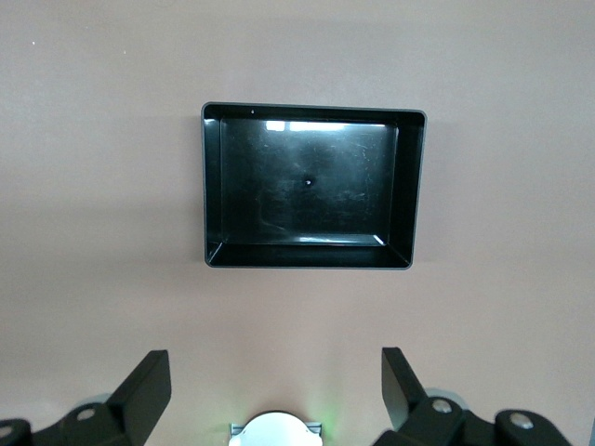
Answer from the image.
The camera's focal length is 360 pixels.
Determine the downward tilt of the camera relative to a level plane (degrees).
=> 77
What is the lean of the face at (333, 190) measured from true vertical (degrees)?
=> 89
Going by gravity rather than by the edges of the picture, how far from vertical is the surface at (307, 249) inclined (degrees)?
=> 6
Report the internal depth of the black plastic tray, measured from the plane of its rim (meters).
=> 0.094
